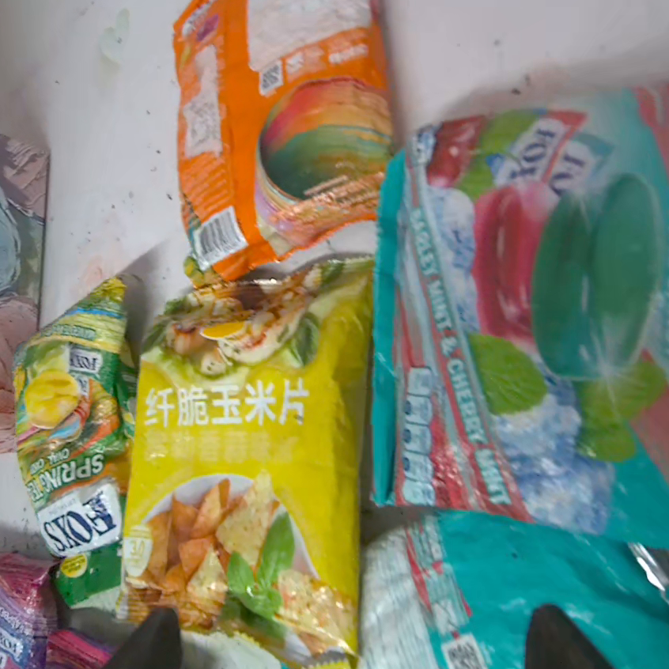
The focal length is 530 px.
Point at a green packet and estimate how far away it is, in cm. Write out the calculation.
Location: (76, 372)
Opposite edges: (74, 305), (79, 603)
Size in the image = √((79 - 74)² + (603 - 305)²) = 298 px
Physical size ≈ 16.4 cm
Depth = focal length × physical size / size in the image = 530 × 16.4 / 298 = 29.2 cm
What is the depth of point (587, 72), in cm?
18.3
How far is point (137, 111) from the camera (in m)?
0.335
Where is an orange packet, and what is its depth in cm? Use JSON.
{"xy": [286, 137], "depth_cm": 21.8}
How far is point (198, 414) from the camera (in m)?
0.233
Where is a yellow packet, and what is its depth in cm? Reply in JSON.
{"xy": [255, 352], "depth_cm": 21.9}
